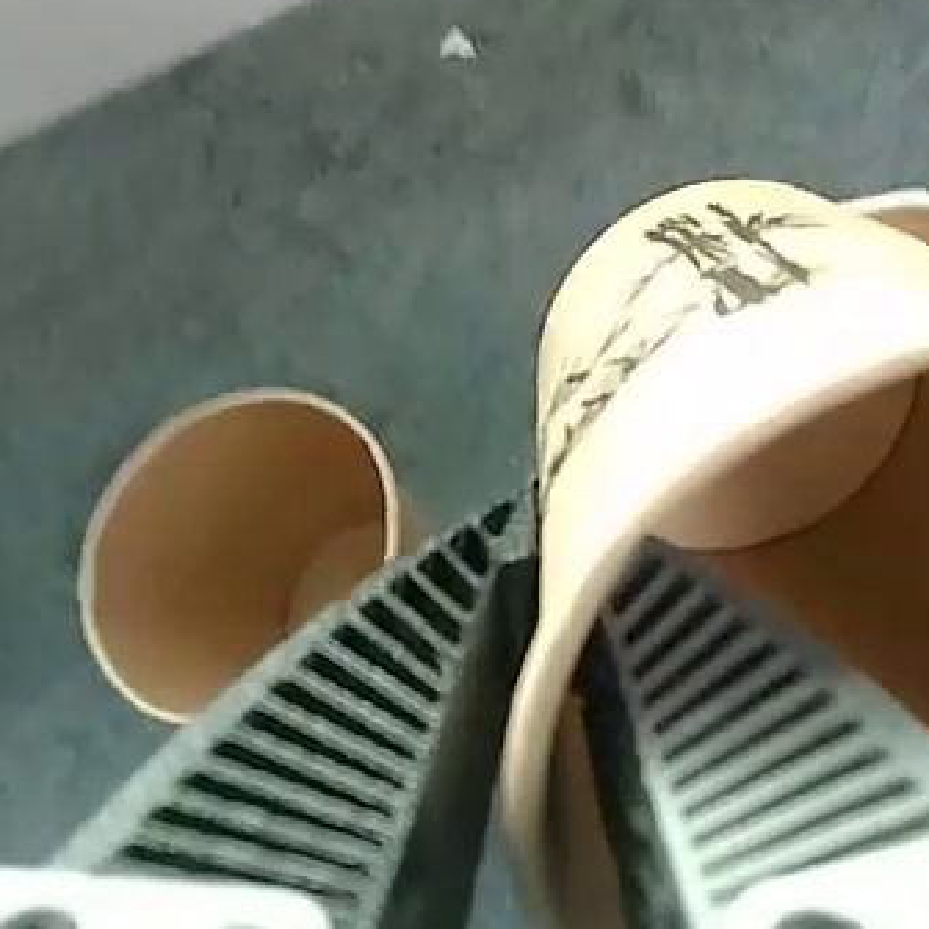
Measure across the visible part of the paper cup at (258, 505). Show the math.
Physical size ≈ 7.7 cm
Endpoints: (89, 640), (360, 425)
Size in pixels = sqrt((360 - 89)^2 + (640 - 425)^2) = 346 px
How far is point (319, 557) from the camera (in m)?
0.367
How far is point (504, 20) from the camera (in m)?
0.443
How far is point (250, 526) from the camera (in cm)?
33.9
